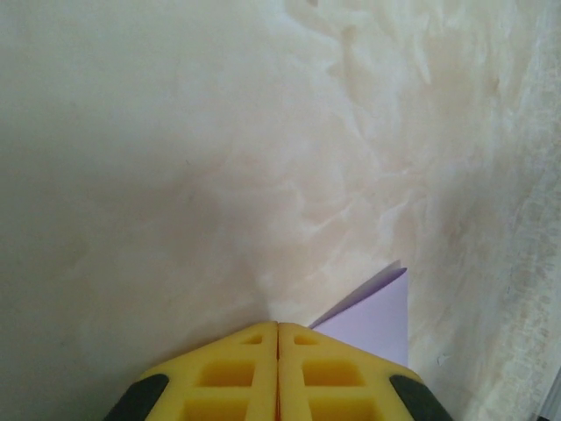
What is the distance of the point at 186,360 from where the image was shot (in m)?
0.070

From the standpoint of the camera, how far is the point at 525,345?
316 mm

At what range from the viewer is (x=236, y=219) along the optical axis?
84 millimetres

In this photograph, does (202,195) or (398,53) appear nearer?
(202,195)

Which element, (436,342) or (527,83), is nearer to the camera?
(436,342)

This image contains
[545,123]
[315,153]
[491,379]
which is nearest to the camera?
[315,153]

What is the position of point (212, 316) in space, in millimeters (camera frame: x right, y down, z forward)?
(-15, 25, 83)

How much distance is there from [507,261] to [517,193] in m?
0.050

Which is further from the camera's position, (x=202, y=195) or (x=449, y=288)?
(x=449, y=288)

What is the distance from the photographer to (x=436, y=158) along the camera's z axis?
0.152 metres

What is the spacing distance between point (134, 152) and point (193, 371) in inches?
1.72

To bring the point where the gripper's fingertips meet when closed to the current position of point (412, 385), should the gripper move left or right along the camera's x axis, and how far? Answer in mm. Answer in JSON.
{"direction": "right", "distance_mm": 24}

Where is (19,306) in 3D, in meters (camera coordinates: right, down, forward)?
(-0.043, 0.016, 0.057)

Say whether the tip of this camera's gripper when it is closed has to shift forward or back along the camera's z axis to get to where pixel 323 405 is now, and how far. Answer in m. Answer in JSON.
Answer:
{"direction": "back", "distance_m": 0.035}

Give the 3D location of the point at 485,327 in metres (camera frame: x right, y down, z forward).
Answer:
(0.141, 0.076, 0.228)

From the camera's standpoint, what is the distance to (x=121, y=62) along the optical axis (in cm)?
6.3

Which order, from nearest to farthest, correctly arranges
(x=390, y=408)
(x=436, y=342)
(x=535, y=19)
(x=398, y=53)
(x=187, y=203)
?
(x=390, y=408) → (x=187, y=203) → (x=398, y=53) → (x=436, y=342) → (x=535, y=19)

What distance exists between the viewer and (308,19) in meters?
0.092

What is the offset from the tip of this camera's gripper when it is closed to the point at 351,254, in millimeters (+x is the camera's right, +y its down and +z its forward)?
(25, -20, 24)

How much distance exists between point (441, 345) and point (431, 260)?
0.053 meters

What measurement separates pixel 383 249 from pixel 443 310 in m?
0.076

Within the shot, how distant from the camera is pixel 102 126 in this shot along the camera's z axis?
0.062 metres

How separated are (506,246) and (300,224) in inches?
8.27

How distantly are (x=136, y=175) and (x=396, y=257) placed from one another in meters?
0.107

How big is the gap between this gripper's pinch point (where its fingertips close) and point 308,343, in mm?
16

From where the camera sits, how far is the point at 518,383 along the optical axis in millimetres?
314

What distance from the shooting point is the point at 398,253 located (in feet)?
0.455
